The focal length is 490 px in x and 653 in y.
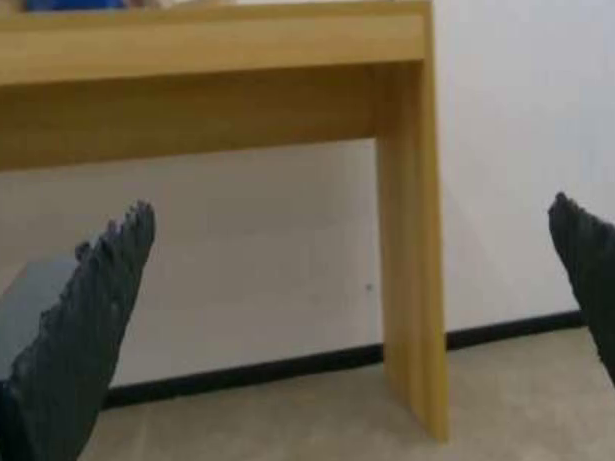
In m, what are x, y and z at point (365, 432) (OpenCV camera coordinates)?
(0.144, 0.377, 1.217)

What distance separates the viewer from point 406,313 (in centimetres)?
129.2

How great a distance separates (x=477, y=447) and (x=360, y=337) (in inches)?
20.65

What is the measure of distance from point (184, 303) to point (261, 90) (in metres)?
0.535

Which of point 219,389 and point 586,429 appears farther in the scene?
point 219,389

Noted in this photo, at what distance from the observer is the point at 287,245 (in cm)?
153.7

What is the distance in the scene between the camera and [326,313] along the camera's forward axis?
1.561 meters

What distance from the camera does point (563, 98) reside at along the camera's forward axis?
5.294ft

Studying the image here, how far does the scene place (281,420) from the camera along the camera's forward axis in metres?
1.306

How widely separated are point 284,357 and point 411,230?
0.555 metres

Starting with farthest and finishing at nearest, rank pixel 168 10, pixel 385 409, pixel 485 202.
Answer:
1. pixel 485 202
2. pixel 385 409
3. pixel 168 10

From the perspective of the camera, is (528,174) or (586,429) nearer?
(586,429)

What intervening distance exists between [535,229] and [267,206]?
89.6cm

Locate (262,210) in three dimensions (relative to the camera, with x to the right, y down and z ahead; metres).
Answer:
(-0.138, -0.046, 1.522)

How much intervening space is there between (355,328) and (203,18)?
2.822ft

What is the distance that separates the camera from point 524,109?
5.229 feet

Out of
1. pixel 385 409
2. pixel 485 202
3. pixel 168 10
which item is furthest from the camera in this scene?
pixel 485 202

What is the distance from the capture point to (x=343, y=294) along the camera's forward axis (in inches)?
61.72

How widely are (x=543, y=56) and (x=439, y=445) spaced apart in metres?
1.037

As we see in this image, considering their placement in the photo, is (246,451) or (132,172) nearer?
(246,451)

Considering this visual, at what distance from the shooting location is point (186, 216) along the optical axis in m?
1.487

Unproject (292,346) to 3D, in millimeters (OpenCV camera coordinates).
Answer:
(-46, 274, 1548)

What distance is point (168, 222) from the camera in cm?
147.5
